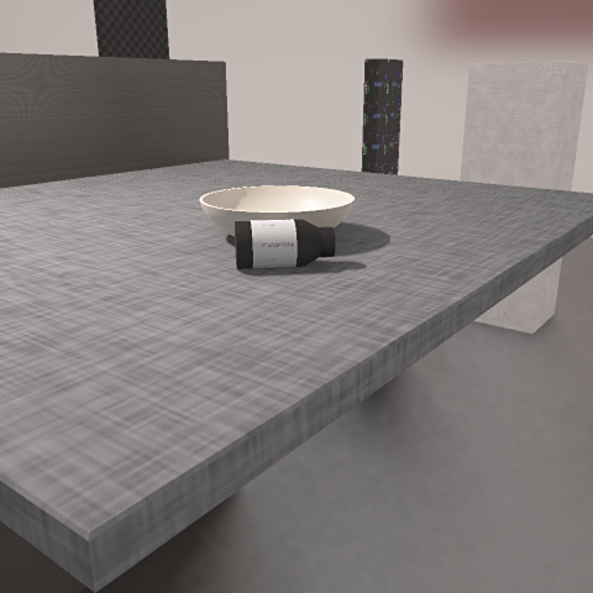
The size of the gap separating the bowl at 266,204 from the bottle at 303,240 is 1.9 cm.
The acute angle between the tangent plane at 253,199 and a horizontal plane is 59 deg.
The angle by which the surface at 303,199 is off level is 59 deg.
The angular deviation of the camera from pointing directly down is 71 deg.
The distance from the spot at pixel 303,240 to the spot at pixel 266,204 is 22.4 cm.
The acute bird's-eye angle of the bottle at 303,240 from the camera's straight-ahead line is 82 deg.
